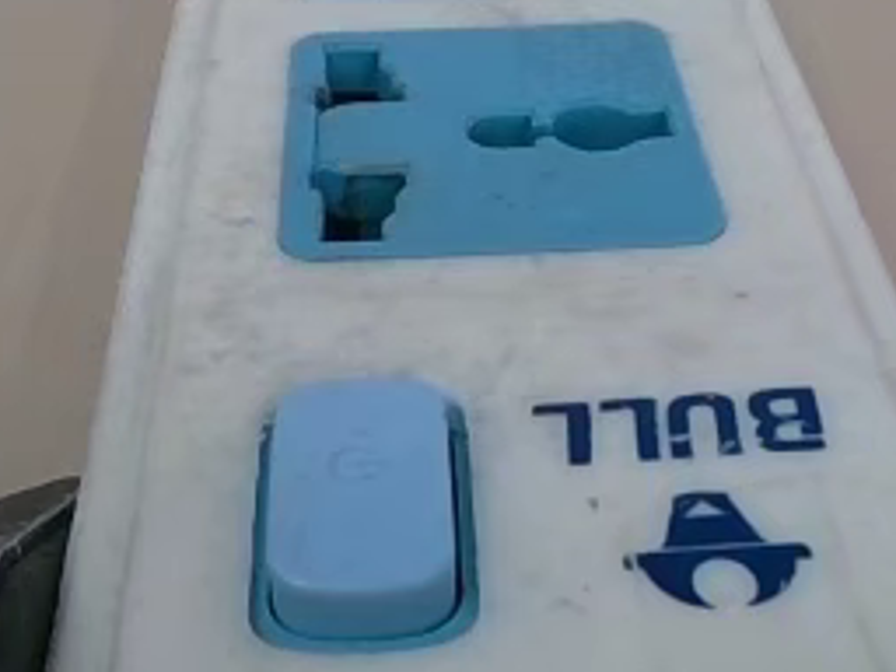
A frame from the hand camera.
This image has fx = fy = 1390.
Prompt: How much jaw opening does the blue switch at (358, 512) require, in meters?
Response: 0.011 m.

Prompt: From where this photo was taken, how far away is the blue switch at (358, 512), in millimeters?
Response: 75 mm.

